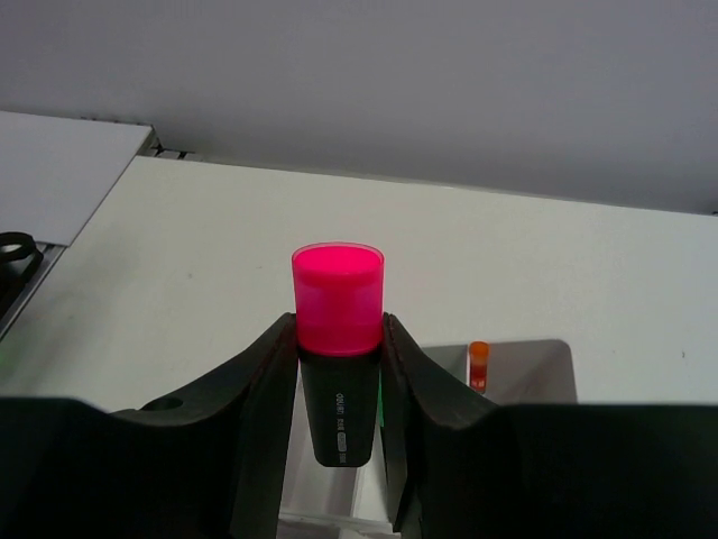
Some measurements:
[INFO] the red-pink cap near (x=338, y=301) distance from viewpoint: 13 cm
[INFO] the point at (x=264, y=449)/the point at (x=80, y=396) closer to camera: the point at (x=264, y=449)
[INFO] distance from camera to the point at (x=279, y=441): 12 cm
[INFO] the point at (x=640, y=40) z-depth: 38 cm
